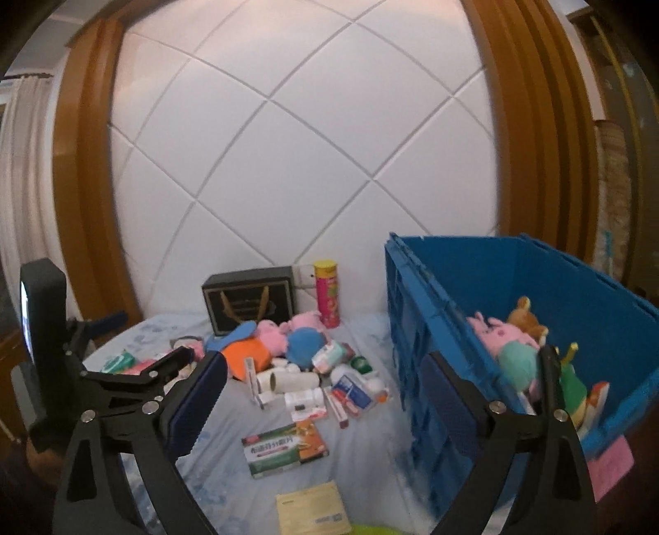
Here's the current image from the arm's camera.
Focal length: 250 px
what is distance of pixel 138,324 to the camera Roughly 849 mm
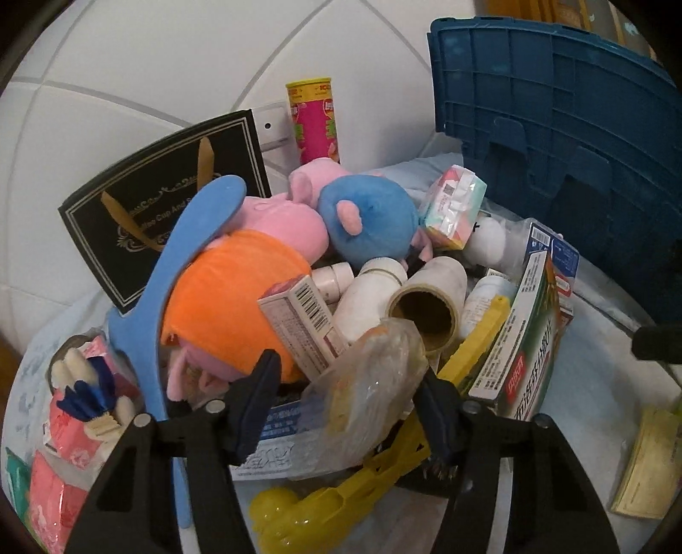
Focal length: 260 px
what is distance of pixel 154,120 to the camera Roughly 277 mm
